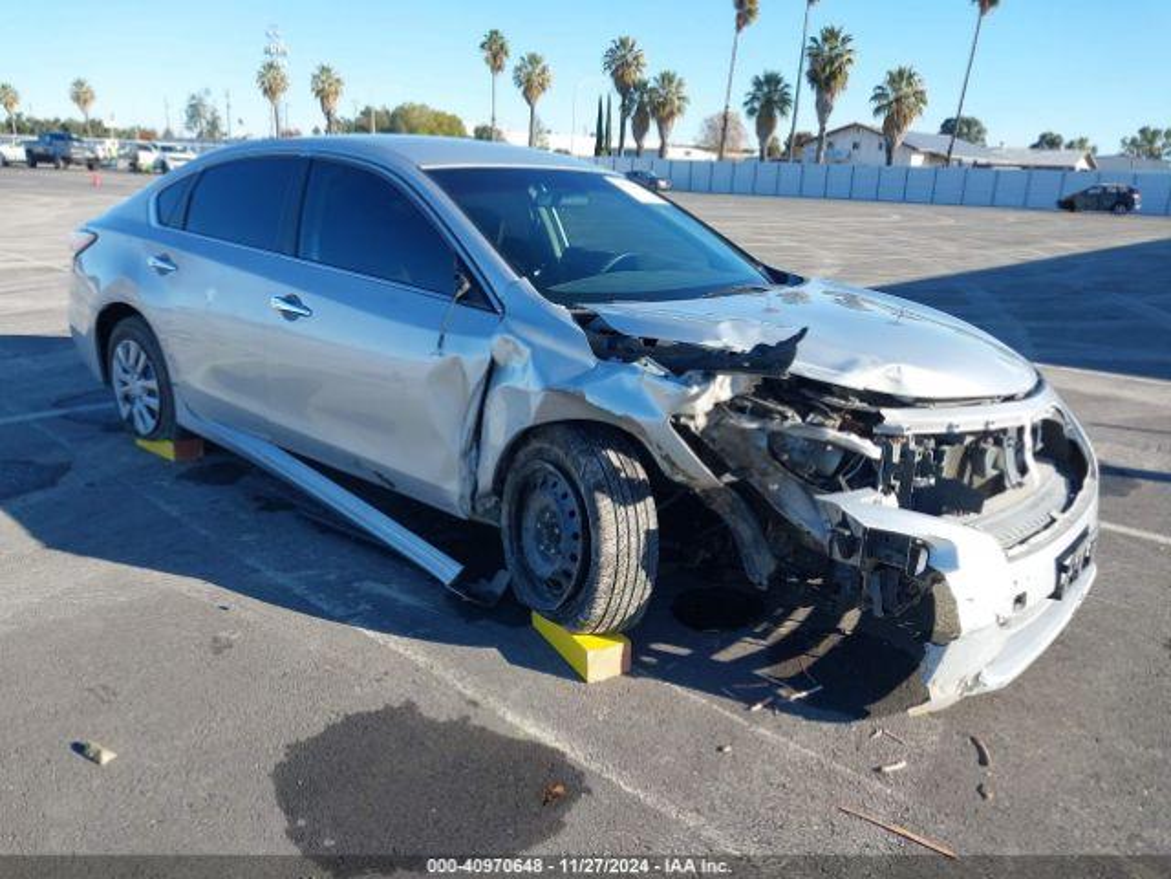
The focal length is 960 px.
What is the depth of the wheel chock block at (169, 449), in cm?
550.2
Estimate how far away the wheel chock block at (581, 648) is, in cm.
339.6
